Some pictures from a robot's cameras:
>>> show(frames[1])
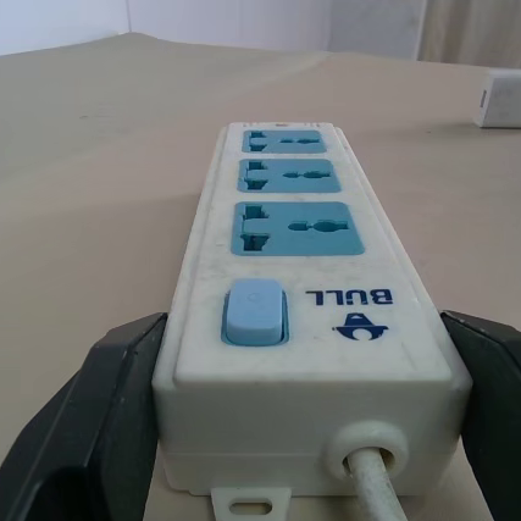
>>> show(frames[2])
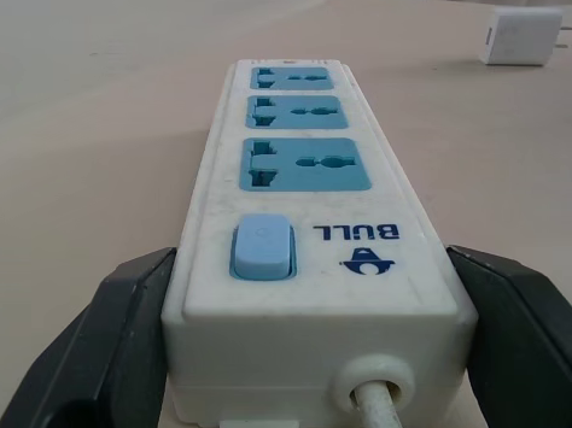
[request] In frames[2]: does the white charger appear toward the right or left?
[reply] Right.
